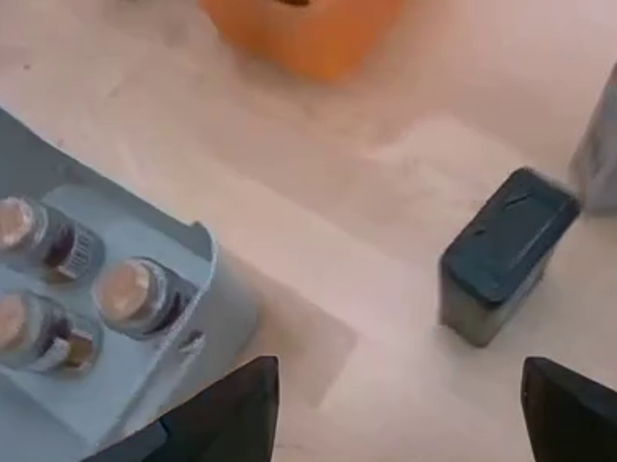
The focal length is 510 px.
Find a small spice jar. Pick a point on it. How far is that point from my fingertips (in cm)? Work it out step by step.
Where the fingertips would meet: at (402, 374), depth ≈ 10.9 cm
Small spice jar: at (35, 238), depth ≈ 26.9 cm
Forward = object depth − fingertip depth = 26.9 − 10.9 = 16.0 cm
Right of the fingertips ≈ -17.8 cm
Down from the fingertips ≈ -4.5 cm
Total distance = √(forward² + right² + down²) = √(16.0² + (-17.8)² + (-4.5)²) = 24.4 cm
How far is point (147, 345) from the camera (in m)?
0.297
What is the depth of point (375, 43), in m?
0.339
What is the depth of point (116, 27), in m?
0.382
